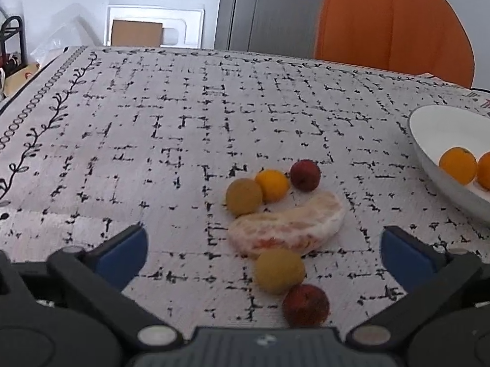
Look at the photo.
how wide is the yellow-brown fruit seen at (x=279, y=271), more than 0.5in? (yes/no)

Yes

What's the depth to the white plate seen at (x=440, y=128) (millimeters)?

Around 371mm

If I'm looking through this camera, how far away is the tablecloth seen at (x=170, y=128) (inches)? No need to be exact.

Around 12in

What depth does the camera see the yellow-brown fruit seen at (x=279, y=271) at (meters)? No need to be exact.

Around 0.19m

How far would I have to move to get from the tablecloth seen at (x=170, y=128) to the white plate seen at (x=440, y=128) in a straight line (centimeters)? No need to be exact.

Around 28cm

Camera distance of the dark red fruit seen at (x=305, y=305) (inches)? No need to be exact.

Around 7in

